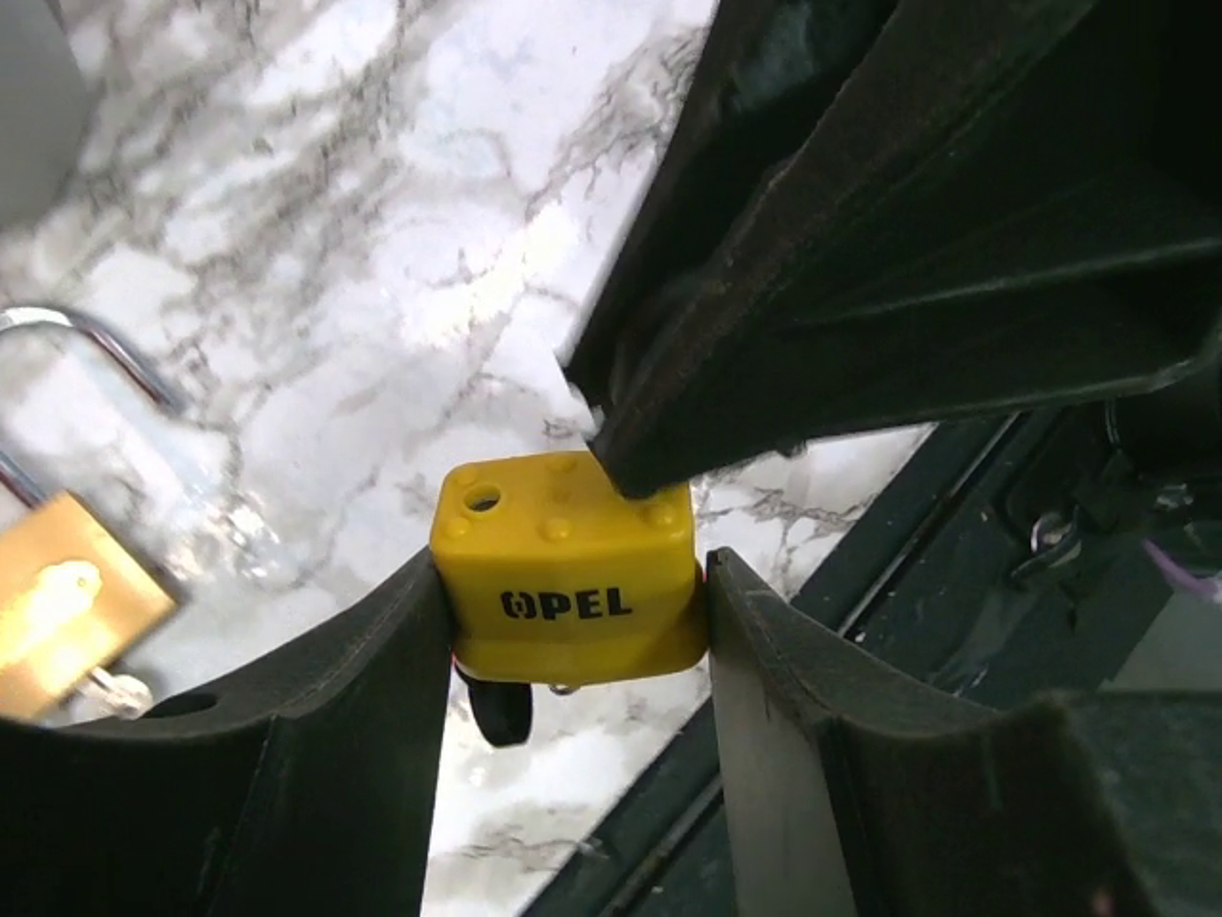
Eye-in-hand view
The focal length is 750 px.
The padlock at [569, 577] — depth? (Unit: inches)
4.9 inches
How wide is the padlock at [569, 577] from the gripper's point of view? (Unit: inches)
1.7 inches
